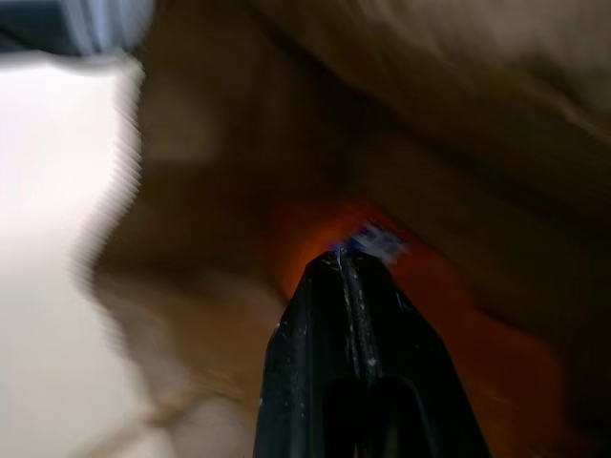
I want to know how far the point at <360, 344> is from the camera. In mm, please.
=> I'd say 62 mm.
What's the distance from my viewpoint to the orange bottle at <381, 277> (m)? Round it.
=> Around 0.08 m.
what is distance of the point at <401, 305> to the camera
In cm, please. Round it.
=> 7 cm.
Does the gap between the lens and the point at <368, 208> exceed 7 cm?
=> yes
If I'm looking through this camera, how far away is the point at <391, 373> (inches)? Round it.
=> Estimated at 2 in.
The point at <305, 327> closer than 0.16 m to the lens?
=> yes
